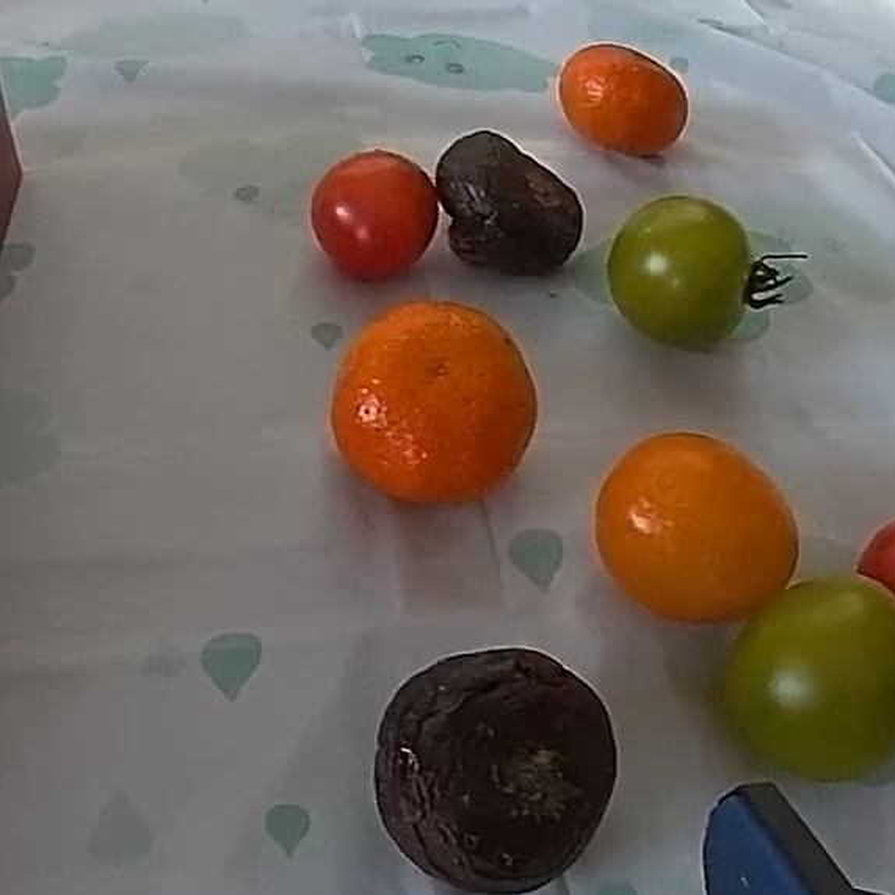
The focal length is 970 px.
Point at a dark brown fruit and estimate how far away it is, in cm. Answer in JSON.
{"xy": [492, 751], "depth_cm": 14.3}
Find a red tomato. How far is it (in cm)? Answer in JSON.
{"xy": [370, 213], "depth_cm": 21.8}
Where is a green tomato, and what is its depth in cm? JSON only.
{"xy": [823, 688], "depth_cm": 14.5}
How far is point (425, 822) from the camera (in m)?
0.14
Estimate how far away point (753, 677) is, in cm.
15.4
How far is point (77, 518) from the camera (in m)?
0.20
